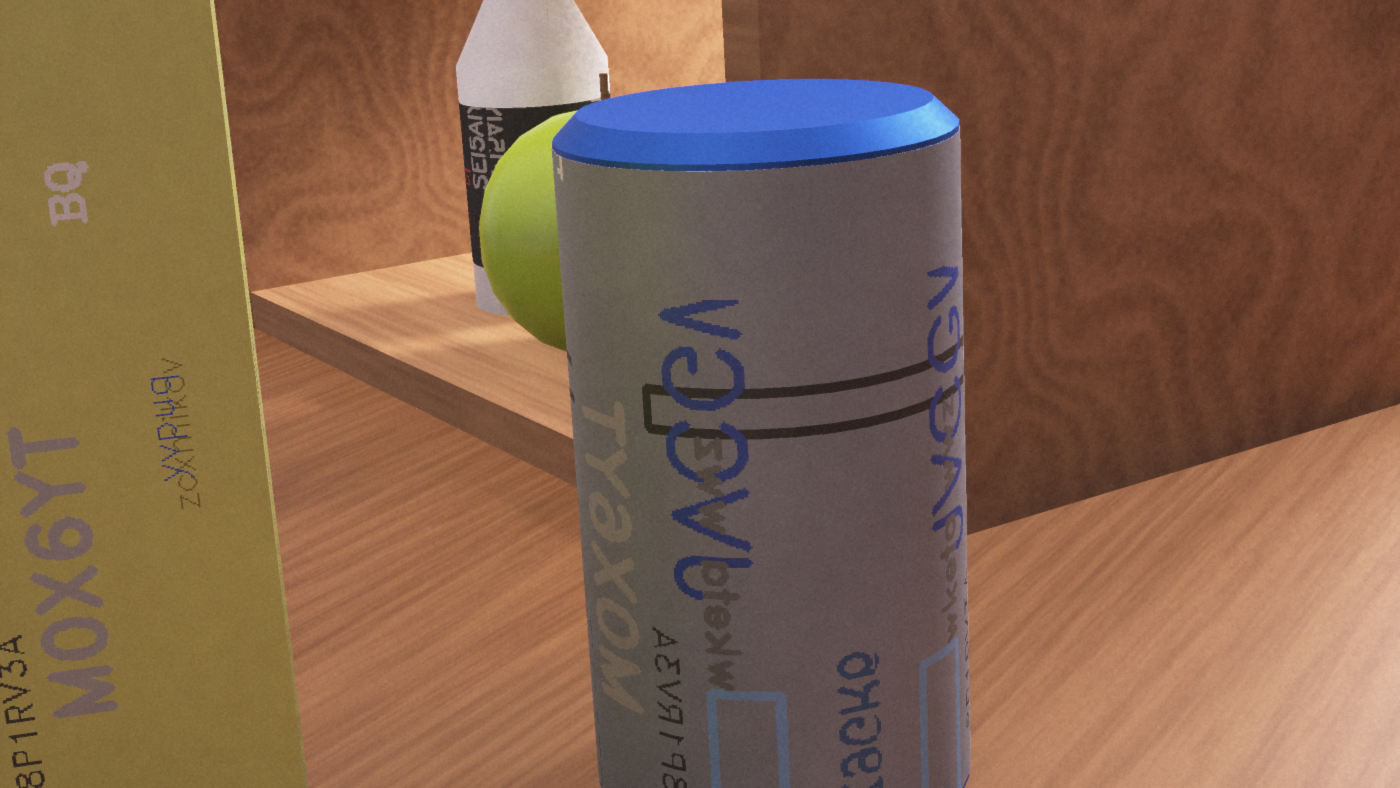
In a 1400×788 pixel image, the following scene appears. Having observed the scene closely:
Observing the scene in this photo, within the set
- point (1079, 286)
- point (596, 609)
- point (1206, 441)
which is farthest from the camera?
point (1206, 441)

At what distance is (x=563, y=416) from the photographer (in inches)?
21.13

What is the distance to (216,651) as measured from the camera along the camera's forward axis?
26.2 centimetres

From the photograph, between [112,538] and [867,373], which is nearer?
[112,538]

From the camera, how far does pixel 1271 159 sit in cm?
50.2

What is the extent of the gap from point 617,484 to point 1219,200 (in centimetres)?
23.7

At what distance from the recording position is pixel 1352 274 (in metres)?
0.529

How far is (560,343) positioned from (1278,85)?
211 millimetres

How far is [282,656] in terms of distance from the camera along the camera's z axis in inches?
10.39

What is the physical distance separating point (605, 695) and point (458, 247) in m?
0.432

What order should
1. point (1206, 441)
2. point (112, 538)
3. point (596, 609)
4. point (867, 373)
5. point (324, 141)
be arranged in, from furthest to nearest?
point (324, 141) > point (1206, 441) > point (596, 609) > point (867, 373) > point (112, 538)

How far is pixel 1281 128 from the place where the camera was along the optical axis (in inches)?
19.75

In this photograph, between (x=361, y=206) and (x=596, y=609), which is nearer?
(x=596, y=609)

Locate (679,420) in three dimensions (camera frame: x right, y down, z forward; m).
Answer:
(-0.003, 0.004, 0.305)

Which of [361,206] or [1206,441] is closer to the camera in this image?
[1206,441]

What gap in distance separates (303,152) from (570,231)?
0.414 m

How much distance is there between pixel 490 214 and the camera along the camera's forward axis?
0.570 metres

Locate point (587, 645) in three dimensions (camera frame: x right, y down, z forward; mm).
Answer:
(-24, 53, 420)

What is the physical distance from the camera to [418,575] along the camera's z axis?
1.526ft

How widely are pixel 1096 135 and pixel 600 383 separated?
0.647 ft

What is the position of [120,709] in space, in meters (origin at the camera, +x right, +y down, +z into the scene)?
(-0.076, 0.041, 0.261)

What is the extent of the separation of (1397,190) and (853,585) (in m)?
0.287

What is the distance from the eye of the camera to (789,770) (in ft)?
1.044
